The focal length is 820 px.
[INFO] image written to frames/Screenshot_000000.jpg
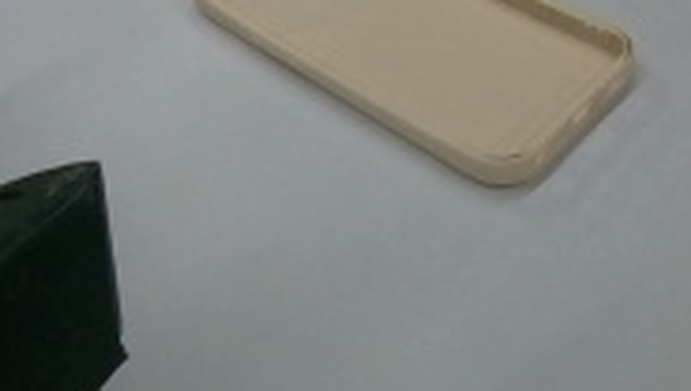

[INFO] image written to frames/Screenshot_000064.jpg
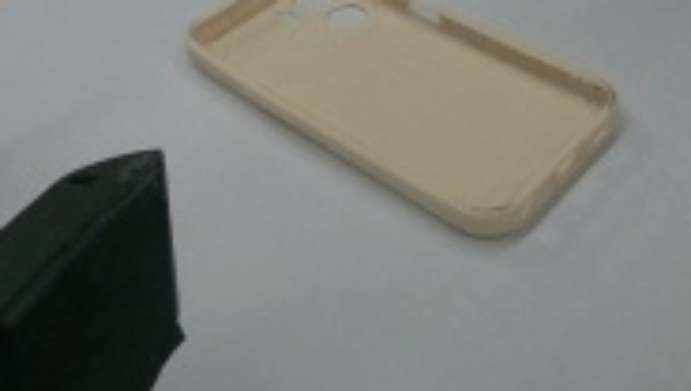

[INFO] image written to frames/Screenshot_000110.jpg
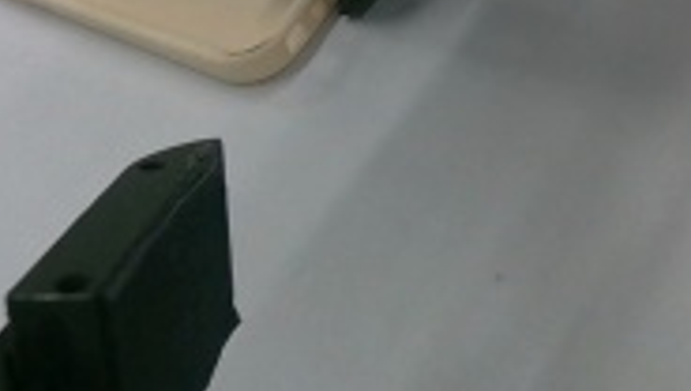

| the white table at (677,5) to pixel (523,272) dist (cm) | 8.7 |
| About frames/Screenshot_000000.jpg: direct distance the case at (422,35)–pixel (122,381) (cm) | 16.2 |
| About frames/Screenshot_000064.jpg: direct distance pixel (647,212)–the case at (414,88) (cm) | 10.2 |
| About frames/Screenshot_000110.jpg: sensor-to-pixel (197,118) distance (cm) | 22.8 |
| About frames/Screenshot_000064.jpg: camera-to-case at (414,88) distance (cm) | 31.4 |
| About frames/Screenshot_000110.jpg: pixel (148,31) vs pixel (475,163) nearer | pixel (475,163) |
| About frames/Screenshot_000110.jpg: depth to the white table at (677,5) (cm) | 20.8 |
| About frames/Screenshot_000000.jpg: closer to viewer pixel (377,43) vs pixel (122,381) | pixel (122,381) |
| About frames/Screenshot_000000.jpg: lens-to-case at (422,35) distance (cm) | 30.7 |
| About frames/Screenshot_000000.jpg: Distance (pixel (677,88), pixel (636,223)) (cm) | 6.3 |
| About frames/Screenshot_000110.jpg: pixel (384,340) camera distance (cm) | 18.4 |
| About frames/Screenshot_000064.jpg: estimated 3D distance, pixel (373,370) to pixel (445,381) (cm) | 2.1 |
